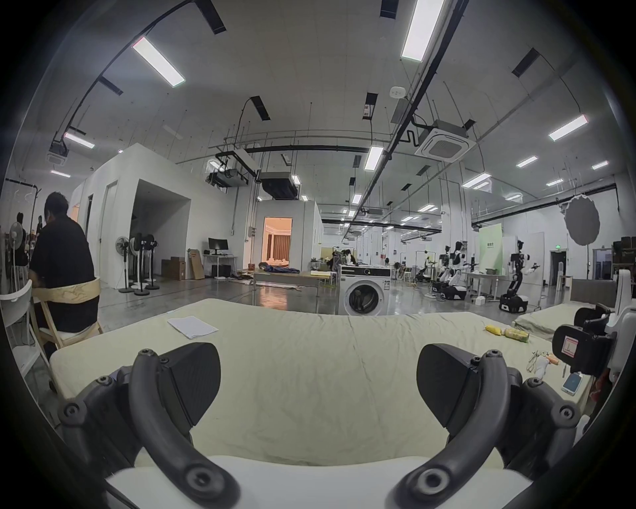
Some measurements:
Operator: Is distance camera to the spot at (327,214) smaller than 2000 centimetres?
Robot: Yep
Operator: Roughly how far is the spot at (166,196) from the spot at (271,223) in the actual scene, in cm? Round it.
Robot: My estimate is 432 centimetres.
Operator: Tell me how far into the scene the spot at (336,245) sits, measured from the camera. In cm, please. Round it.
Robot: It's 841 centimetres away.
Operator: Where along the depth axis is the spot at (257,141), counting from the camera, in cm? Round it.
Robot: 621 centimetres.
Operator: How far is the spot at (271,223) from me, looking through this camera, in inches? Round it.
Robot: Somewhere near 301 inches.
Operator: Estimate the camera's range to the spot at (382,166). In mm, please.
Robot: About 4949 millimetres.
